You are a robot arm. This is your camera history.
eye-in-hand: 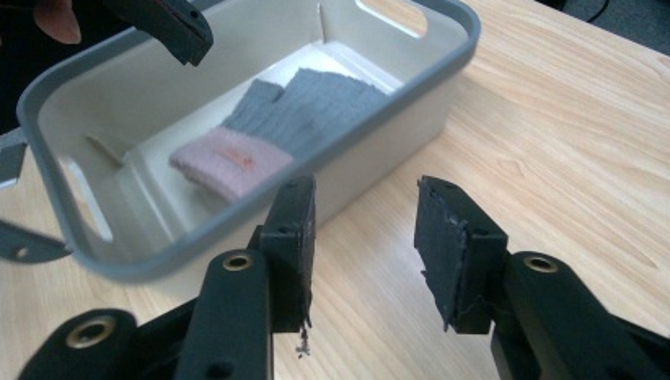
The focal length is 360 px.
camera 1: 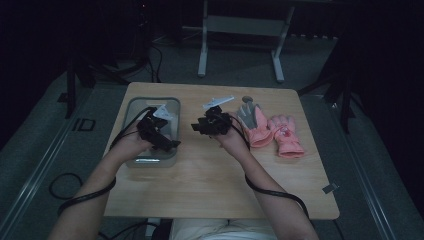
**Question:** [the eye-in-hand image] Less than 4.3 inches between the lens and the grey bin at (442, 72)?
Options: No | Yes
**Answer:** No

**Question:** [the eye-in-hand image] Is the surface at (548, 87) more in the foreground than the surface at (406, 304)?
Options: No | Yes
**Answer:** No

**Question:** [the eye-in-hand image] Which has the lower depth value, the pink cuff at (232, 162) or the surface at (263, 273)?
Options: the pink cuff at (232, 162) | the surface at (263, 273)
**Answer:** the surface at (263, 273)

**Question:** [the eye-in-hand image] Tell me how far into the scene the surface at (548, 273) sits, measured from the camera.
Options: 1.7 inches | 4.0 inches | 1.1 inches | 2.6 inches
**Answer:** 2.6 inches

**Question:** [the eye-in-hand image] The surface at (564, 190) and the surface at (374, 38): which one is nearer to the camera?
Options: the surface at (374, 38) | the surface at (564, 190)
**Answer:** the surface at (564, 190)

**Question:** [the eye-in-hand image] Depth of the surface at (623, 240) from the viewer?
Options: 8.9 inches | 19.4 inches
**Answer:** 8.9 inches

